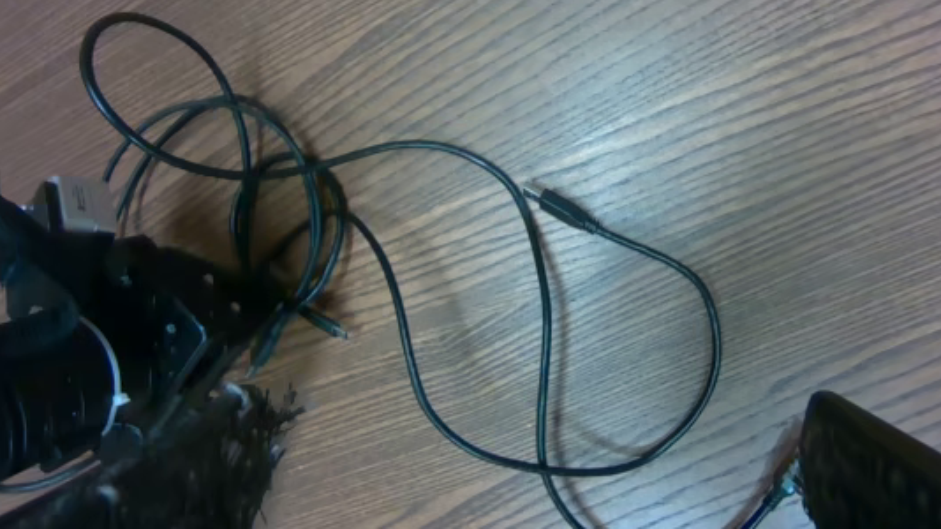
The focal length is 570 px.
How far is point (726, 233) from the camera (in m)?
0.316
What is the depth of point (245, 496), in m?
0.083
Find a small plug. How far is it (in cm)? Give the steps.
Position in the image: (557, 205)
Edge pixels: (526, 187), (596, 229)
Size in the image = √((596 − 526)² + (229 − 187)²) = 82 px
Real size ≈ 4.8 cm
Depth = focal length × real size ÷ size in the image = 570 × 4.8 ÷ 82 = 33.4 cm
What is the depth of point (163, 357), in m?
0.260
